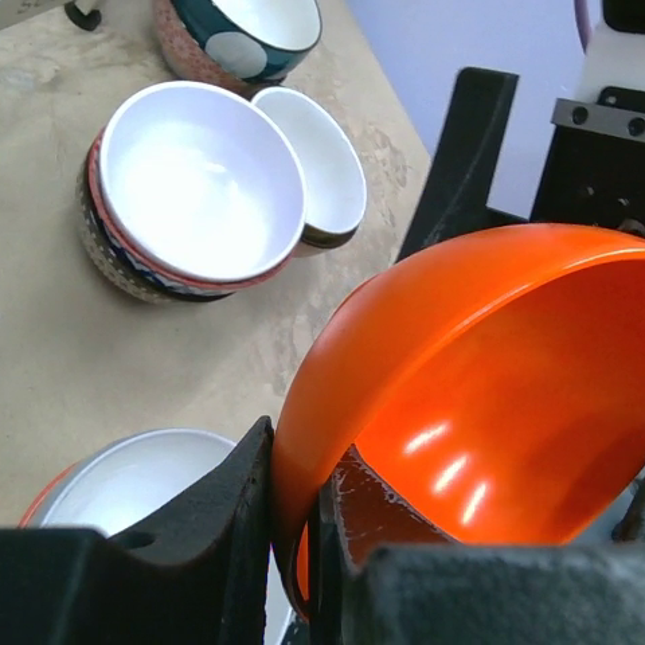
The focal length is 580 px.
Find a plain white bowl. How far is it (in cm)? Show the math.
Position in the image: (321, 144)
Opposite edges: (288, 89), (350, 232)
Apparent size = sqrt((350 - 288)^2 + (232 - 89)^2) = 156 px
Physical size: about 11.5 cm
Distance = focal length * physical size / apparent size = 580 * 11.5 / 156 = 42.8 cm
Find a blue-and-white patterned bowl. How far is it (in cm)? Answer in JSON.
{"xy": [258, 34], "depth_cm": 38.5}
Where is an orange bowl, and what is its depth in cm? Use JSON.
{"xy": [500, 370], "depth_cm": 15.9}
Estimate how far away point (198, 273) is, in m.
0.285
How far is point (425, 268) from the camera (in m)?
0.107
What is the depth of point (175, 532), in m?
0.077
